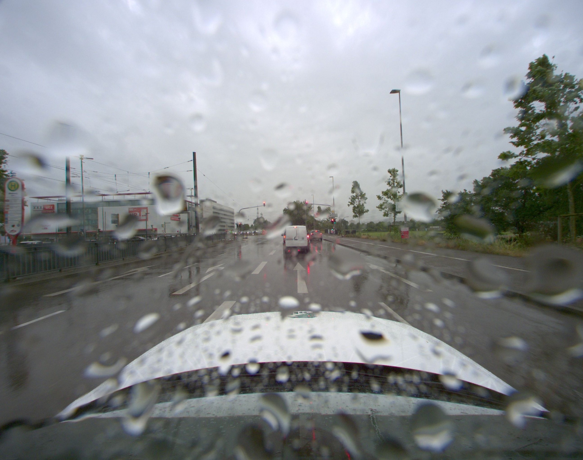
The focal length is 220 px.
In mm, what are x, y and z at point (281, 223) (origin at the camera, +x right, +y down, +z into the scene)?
(-905, -325, 13736)

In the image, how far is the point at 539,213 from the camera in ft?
116

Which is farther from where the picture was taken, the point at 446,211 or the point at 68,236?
the point at 446,211

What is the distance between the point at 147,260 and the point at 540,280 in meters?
15.1

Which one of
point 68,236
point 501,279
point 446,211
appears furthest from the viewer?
point 446,211

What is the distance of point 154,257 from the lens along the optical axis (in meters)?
12.1

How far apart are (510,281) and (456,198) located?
163 ft

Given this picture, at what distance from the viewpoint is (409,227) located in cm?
1692

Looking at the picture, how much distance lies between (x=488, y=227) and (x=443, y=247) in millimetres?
43566

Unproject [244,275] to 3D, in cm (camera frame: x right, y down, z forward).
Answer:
(-172, 157, 735)

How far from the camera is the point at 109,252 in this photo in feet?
32.4

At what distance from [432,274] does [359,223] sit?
32.6 meters

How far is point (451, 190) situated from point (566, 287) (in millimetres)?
51157

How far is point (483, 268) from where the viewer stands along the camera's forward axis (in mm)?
6880

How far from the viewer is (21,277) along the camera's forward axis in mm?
6751

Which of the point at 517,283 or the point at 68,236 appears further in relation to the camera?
the point at 68,236

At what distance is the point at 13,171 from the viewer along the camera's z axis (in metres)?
29.1

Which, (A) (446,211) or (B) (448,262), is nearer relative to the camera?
(B) (448,262)

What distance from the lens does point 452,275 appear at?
6473mm

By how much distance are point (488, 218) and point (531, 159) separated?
3823 centimetres

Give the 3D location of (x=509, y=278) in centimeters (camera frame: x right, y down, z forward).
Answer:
(548, 126, 560)

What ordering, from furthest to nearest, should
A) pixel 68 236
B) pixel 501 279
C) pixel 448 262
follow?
pixel 68 236 → pixel 448 262 → pixel 501 279

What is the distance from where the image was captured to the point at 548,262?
7.09m
